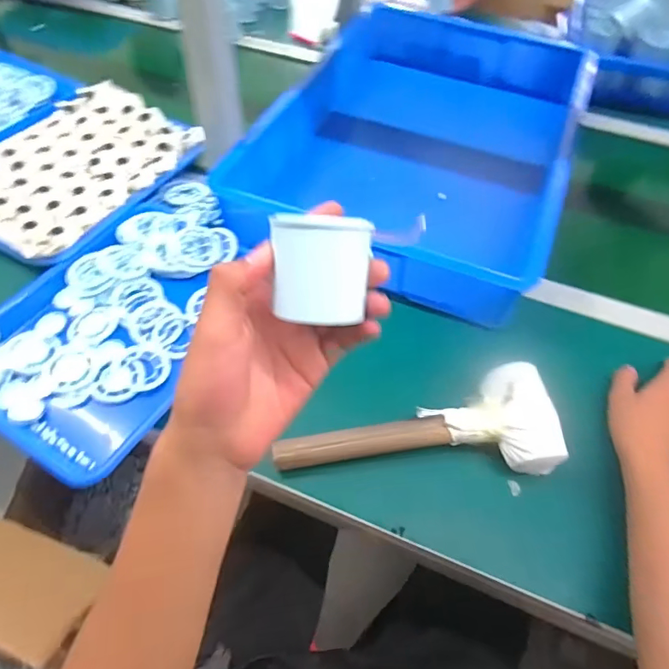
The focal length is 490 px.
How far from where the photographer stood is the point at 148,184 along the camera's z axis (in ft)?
2.255

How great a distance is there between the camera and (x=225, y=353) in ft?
0.836

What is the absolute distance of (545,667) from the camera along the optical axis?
970 mm

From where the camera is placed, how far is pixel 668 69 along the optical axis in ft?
2.766

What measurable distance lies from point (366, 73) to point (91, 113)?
1.613ft

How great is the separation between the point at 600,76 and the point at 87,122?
2.994ft

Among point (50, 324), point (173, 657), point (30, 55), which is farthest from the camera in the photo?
point (30, 55)

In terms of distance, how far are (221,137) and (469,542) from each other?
0.562m

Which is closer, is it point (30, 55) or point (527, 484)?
point (527, 484)

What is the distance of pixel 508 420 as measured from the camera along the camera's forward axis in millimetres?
485

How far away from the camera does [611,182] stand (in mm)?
1484

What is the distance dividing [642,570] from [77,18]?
157.8cm

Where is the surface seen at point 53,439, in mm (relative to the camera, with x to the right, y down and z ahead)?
(-291, 109, 500)

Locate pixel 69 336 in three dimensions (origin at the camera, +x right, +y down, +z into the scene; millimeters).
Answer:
(-306, 3, 560)

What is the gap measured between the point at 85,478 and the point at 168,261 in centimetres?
27.9

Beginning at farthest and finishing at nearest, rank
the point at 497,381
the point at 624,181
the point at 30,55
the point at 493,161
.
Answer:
the point at 624,181 → the point at 30,55 → the point at 493,161 → the point at 497,381

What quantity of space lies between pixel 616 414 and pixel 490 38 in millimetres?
732

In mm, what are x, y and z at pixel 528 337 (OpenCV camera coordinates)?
(232, 5, 585)

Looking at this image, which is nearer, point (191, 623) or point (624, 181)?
point (191, 623)

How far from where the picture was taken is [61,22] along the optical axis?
124.2 centimetres

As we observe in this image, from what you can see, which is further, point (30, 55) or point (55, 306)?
point (30, 55)

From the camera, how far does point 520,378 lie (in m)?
0.488

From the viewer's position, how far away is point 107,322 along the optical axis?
57.2cm
